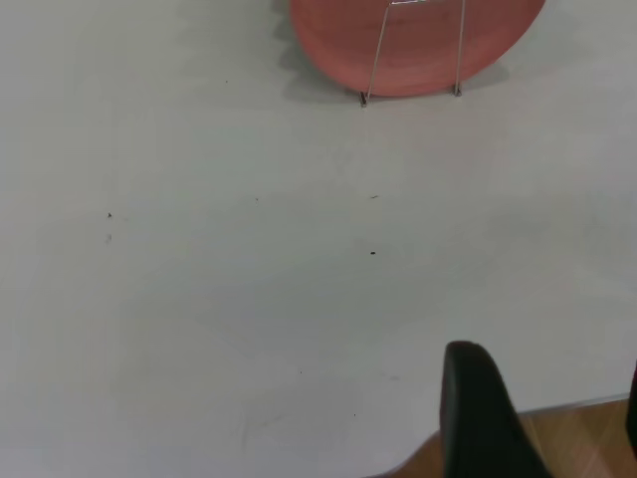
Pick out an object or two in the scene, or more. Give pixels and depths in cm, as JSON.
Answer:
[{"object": "plate", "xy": [418, 59], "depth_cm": 51.4}, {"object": "rack", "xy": [366, 97], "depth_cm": 53.6}]

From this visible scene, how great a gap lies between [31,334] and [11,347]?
1.6 centimetres

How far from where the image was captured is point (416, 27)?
504 millimetres

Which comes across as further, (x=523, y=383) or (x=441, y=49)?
(x=441, y=49)

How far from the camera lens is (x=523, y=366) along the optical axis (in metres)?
0.43

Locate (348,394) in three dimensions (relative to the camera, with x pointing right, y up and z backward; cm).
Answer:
(1.7, -10.4, -42.8)

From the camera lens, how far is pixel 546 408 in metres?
0.42

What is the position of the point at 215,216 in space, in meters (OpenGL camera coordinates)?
(-0.089, 0.024, -0.491)

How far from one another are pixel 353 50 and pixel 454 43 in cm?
8.3

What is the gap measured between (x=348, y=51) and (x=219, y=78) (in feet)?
0.41

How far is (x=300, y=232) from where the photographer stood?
0.48m

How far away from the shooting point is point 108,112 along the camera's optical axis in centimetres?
53.8

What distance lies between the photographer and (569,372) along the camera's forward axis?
1.419ft

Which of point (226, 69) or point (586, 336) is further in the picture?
point (226, 69)

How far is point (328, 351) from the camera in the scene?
44.2 centimetres

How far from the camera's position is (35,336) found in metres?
0.45

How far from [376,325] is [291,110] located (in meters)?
0.21
